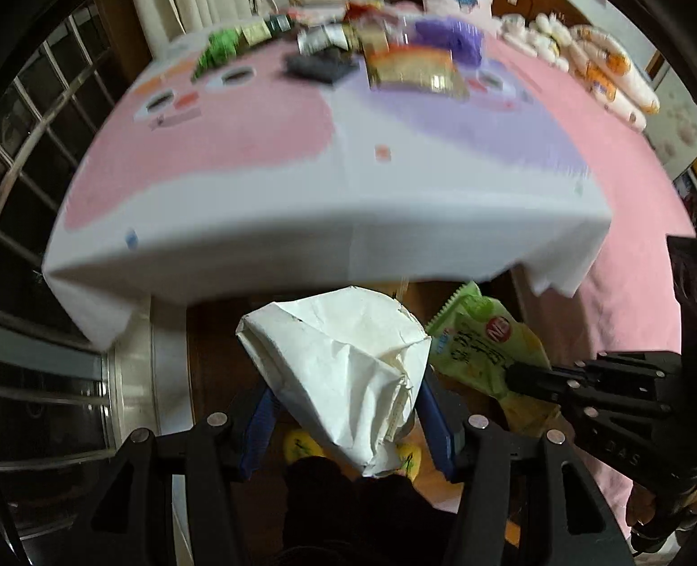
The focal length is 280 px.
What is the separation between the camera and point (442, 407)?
0.080m

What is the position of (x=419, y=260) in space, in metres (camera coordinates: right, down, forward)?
(0.068, -0.022, 0.262)

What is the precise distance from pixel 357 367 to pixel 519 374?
0.117 meters

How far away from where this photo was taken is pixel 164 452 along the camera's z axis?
0.057 metres

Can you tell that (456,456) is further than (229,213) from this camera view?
No

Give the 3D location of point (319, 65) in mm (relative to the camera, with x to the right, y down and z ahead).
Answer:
(-31, -245, 240)

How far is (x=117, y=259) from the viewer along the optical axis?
17.5 cm

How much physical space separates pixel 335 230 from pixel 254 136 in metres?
0.118

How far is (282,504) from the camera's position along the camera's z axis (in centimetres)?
62.3

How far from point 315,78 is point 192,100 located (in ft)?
0.489

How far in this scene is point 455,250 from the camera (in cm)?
25.0

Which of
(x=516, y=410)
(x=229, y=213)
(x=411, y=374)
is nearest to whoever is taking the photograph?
(x=411, y=374)

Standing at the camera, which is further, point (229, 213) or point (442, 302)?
point (442, 302)

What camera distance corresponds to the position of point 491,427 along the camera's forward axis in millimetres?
68

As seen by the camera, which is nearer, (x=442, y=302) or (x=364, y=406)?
(x=364, y=406)

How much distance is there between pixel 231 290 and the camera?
270 mm

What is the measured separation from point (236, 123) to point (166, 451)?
0.264m

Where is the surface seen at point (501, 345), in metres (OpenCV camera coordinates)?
(0.095, 0.038, 0.151)

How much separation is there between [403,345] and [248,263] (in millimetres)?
163

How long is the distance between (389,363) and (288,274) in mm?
176

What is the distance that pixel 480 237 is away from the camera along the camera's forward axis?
0.231m

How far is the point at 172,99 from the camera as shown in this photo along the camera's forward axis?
0.246m

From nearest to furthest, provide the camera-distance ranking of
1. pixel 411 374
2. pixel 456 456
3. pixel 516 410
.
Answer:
pixel 456 456, pixel 411 374, pixel 516 410
